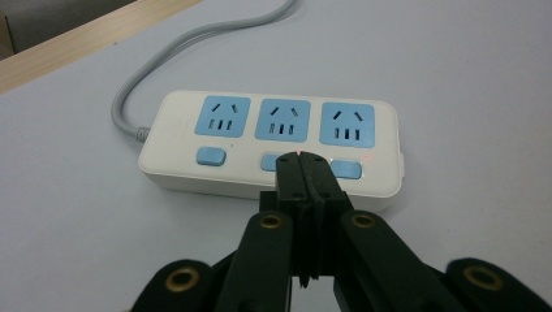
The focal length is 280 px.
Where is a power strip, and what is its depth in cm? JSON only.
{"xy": [221, 135], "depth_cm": 18.8}
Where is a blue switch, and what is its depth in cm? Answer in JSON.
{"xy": [210, 156], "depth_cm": 17.9}
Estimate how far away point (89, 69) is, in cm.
27.9
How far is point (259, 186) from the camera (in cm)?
17.2
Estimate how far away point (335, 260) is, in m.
0.078
